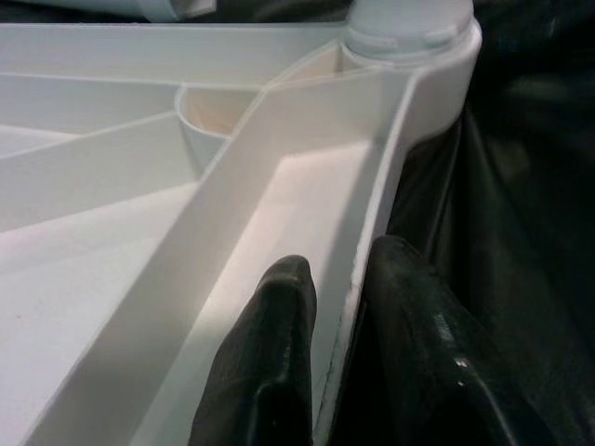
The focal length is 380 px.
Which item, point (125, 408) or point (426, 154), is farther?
point (426, 154)

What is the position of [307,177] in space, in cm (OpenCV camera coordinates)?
(0.2, -2.1, 17.5)

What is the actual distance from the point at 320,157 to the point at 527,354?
0.12 m

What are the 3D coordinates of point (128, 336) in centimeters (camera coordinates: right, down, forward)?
(-4.9, 3.3, 10.6)

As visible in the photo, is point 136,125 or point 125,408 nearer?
point 125,408

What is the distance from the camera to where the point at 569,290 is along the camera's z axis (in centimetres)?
12.2

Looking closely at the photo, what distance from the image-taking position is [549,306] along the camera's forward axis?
0.12m

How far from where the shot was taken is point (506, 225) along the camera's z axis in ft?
0.47

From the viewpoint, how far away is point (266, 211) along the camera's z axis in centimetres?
16.6

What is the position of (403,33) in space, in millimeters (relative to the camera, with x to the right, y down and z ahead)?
(40, -74, 147)

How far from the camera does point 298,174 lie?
0.18 m

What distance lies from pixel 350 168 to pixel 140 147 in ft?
0.32

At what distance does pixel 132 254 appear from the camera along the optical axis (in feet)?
0.55

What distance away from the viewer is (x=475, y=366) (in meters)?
0.06

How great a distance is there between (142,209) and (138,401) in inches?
3.94

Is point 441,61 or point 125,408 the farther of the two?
point 441,61

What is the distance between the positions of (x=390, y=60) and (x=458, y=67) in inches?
1.18

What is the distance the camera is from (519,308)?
12.0 cm

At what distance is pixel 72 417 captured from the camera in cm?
8.9

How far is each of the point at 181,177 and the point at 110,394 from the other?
10.8 cm

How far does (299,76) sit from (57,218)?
144 mm
